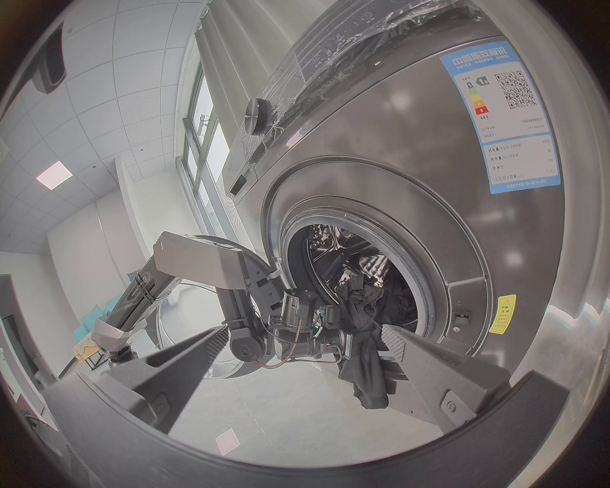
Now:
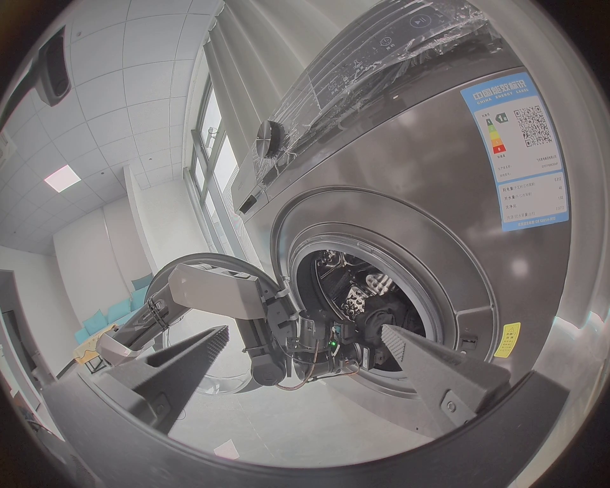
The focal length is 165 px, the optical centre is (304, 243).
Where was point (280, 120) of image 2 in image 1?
[267, 97]
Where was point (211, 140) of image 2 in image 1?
[203, 128]
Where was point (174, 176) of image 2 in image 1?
[166, 166]
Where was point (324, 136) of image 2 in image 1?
[309, 108]
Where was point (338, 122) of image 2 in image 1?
[322, 93]
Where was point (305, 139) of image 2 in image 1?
[291, 112]
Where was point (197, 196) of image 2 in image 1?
[190, 186]
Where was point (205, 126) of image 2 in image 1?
[196, 114]
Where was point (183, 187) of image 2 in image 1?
[176, 177]
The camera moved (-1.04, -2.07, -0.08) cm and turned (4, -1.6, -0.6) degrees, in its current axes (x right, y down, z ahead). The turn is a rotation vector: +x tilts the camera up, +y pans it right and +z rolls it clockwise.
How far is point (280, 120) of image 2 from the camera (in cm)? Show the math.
In image 1: (267, 97)
Lens distortion: too large to triangulate
Depth by eye ≈ 20.0 cm
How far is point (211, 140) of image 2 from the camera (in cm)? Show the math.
In image 1: (203, 128)
Lens distortion: too large to triangulate
Depth by eye ≈ 188.8 cm
